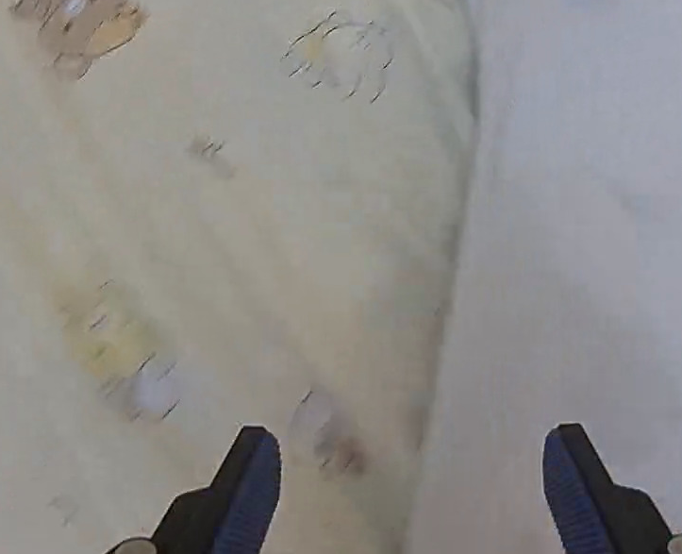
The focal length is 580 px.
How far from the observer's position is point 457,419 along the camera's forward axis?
0.186m

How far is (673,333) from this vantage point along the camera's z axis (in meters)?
0.195

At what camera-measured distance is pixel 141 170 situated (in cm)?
20.9

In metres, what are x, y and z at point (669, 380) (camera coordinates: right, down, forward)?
(0.121, 0.039, 0.190)

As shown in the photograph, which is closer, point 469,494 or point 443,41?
point 469,494

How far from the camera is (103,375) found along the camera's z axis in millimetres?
189

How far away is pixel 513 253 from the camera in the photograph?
0.202m

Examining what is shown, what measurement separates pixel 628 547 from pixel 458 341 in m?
0.127

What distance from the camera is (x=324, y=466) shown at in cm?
18.2

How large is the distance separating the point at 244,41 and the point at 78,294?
0.395ft

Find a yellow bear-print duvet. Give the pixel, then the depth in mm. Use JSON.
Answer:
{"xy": [51, 111], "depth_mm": 213}

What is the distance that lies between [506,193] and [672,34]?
133 mm

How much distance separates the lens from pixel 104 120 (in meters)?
0.214

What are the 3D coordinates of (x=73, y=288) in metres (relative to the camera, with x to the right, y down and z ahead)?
(-0.098, 0.004, 0.195)

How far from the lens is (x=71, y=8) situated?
228mm

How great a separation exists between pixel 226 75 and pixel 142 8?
0.058 m
